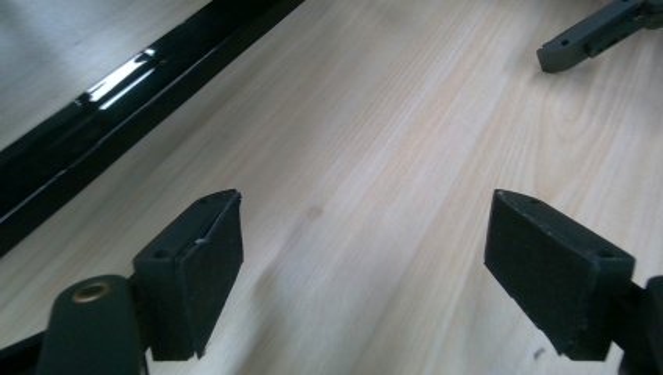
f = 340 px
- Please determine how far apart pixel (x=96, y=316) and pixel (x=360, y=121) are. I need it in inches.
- 5.3 inches.
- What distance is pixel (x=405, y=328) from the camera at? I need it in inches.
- 4.9 inches.
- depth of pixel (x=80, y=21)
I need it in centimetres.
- 18.5 centimetres.
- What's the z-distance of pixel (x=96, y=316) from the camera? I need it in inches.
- 2.0 inches.
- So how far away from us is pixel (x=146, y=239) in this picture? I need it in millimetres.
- 133 millimetres.
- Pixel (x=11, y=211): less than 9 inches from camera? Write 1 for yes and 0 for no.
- 1
